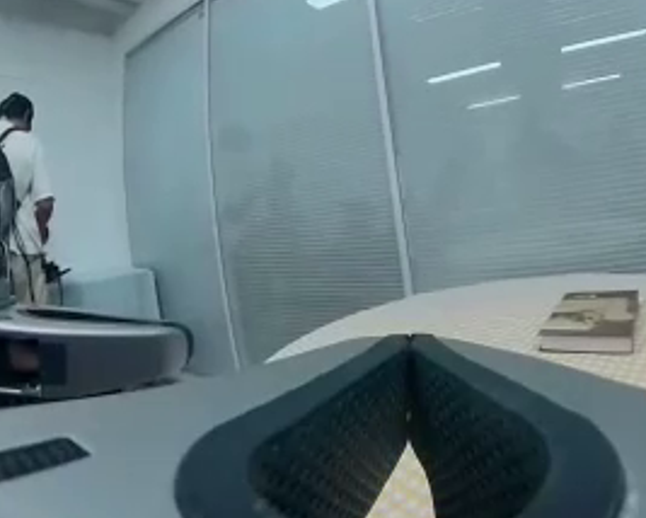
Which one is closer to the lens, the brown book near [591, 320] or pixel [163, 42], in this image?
The brown book near [591, 320] is nearer.
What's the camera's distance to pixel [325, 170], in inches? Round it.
58 inches, roughly.
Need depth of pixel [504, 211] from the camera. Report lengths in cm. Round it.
It's 109 centimetres away.
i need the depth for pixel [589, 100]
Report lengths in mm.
Estimated at 842 millimetres.
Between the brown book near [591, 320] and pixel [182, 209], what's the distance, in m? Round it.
~2.07 metres
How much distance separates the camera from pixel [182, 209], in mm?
That's 2131 millimetres.
